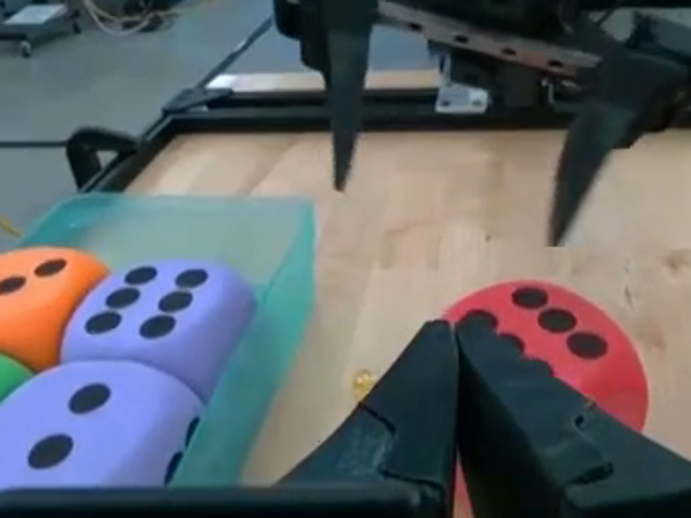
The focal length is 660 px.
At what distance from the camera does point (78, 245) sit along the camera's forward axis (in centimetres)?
45.3

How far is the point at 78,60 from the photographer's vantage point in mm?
3700

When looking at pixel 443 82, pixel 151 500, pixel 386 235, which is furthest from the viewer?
pixel 443 82

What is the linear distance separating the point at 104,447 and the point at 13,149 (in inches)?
113.33

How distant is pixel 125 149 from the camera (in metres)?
0.64

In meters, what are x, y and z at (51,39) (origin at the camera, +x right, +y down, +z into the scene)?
(-1.796, -1.348, 4.105)

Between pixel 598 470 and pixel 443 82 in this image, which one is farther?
pixel 443 82

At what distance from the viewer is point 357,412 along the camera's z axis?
7.5cm

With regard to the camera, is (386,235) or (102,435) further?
(386,235)

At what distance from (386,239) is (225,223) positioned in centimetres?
12.3

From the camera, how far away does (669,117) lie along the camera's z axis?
0.27m

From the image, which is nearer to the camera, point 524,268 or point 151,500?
point 151,500

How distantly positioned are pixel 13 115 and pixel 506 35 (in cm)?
332.0

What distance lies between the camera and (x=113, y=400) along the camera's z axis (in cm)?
28.1

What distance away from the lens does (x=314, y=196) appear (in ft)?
1.86

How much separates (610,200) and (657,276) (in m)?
0.10

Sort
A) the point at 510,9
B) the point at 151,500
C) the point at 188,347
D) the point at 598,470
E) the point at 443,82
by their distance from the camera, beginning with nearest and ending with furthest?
the point at 151,500
the point at 598,470
the point at 510,9
the point at 188,347
the point at 443,82

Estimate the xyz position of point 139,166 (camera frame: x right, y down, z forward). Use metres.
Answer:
(-0.195, -0.089, 0.640)

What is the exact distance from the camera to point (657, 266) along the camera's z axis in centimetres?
43.9

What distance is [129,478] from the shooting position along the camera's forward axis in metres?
0.25

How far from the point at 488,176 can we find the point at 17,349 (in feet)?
1.27

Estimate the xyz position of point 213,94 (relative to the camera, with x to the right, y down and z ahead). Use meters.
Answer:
(-0.148, -0.185, 0.745)

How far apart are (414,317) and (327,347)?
0.06 m
